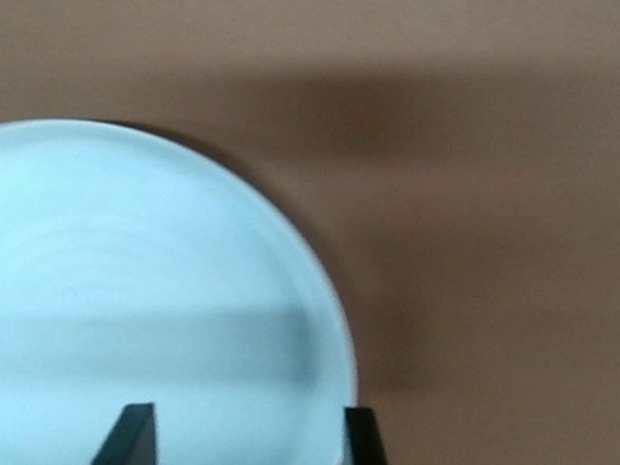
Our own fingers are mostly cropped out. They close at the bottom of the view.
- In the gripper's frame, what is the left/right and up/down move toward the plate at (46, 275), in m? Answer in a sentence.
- The sideways and vertical offset from the gripper's axis to the plate at (46, 275) is 0.079 m left and 0.025 m up.
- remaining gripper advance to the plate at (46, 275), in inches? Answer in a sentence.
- Along the tool axis, the plate at (46, 275) sits beyond the tool tip by 3.1 in.
